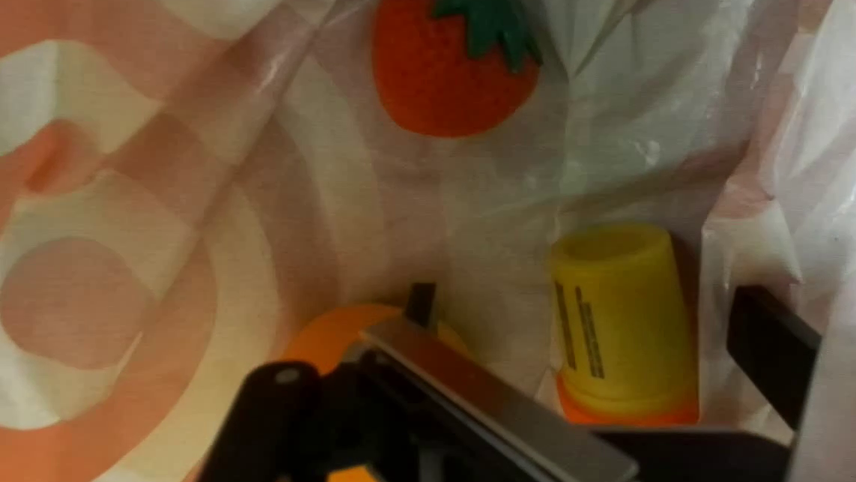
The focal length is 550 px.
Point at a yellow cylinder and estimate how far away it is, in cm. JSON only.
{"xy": [627, 375], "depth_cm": 16.6}
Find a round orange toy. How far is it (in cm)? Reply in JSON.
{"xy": [457, 59], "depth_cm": 14.8}
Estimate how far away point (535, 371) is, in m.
0.213
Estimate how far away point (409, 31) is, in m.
0.146
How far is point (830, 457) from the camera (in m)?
0.078
